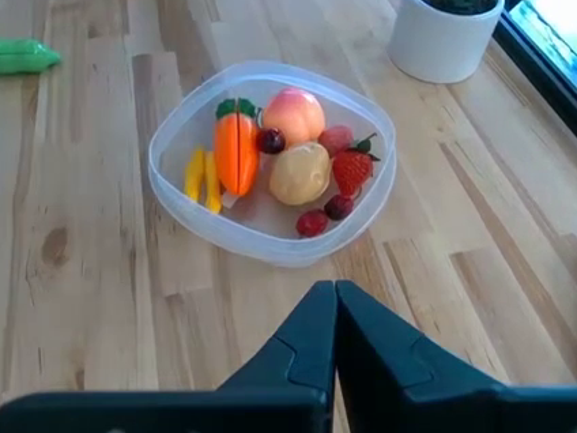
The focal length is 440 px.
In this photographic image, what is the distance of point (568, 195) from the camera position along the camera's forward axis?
1.317 feet

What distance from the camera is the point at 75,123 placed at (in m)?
0.406

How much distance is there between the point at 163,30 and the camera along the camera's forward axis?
50.1 cm

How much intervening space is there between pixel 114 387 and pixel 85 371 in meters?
0.023

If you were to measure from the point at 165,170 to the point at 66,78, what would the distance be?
6.52 inches

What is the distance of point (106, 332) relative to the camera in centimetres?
29.4

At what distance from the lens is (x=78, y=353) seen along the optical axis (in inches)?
11.23

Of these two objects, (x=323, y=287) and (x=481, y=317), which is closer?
(x=323, y=287)

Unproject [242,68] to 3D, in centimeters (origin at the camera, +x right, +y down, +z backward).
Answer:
(-4.5, -14.4, -43.4)

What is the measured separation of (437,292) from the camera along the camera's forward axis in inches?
13.04

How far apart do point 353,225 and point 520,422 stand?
1.005 feet

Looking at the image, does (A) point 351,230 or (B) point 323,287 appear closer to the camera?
(B) point 323,287

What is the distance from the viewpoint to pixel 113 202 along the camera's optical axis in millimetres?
356

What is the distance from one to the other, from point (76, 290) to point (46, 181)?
109mm

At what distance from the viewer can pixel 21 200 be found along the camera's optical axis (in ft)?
1.154

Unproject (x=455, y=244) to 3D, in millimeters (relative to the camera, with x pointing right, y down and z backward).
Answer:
(136, 23, -358)

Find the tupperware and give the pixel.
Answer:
(271, 158)

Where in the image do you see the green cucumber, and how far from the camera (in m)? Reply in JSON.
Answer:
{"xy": [4, 56], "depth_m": 0.423}

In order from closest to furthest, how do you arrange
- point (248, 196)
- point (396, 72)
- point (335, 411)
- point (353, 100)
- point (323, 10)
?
1. point (335, 411)
2. point (248, 196)
3. point (353, 100)
4. point (396, 72)
5. point (323, 10)
